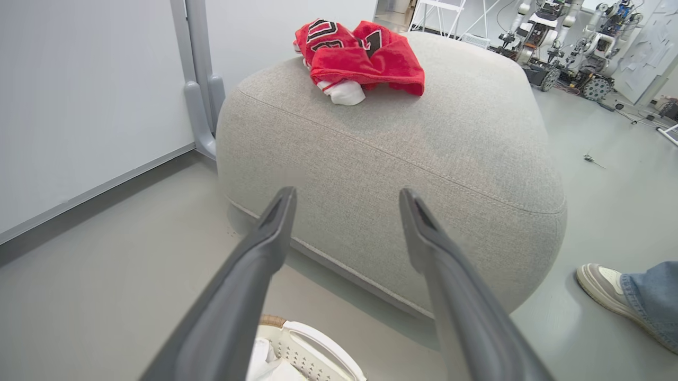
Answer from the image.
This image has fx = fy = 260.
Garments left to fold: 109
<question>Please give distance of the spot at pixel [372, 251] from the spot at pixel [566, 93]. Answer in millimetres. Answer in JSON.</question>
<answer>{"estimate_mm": 3217}</answer>
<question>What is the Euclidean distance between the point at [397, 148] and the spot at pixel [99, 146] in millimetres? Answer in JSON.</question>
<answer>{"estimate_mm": 613}</answer>
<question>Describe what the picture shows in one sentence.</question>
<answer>A gripper points towards a big padded fabric seat with a crumpled piece of clothing on top, with a basket below, a person's foot to the right and robots in the background.</answer>
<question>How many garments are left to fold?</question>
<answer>109 garments</answer>
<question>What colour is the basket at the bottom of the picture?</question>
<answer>White or cream</answer>
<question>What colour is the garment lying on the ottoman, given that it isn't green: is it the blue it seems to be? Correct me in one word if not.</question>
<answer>Red</answer>
